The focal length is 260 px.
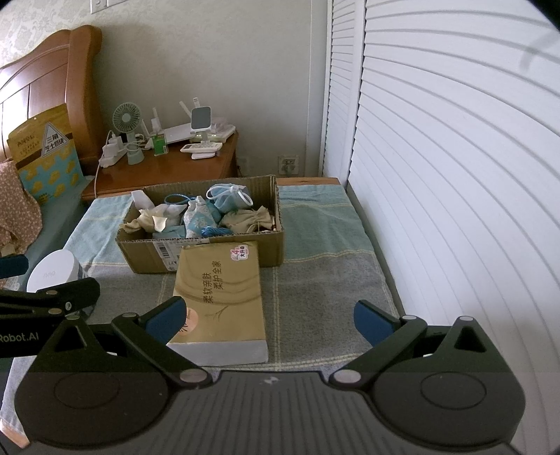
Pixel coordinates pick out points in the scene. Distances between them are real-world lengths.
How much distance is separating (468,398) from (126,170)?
0.904 metres

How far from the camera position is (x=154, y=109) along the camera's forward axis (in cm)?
84.0

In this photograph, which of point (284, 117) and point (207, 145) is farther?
point (284, 117)

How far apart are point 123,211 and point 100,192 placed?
288 millimetres

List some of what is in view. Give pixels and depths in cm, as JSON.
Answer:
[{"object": "blue face mask", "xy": [228, 195], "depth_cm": 35.6}, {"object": "wooden nightstand", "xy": [161, 168], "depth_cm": 71.9}, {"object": "towel", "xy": [322, 252], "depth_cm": 37.1}, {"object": "gold tissue pack", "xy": [219, 298], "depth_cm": 25.0}, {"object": "beige drawstring bag", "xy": [244, 218], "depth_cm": 37.9}, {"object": "cardboard box", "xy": [147, 257], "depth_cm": 32.2}]

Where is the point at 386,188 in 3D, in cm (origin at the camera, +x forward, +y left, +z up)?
(36.4, -16.9, 7.9)

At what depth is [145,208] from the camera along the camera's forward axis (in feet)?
1.221

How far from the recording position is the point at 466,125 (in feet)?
0.553

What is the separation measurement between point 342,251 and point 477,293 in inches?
8.44

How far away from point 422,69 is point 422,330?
289mm

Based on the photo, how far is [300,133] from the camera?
973 mm

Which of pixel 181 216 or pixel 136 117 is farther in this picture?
pixel 136 117

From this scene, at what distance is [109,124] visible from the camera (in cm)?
85.0

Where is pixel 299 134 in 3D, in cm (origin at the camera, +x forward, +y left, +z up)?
(97.6, -9.7, 42.3)

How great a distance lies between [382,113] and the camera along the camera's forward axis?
0.346 meters

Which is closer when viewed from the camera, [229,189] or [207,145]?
[229,189]

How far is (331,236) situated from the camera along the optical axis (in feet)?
1.296

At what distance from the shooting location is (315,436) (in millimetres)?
38
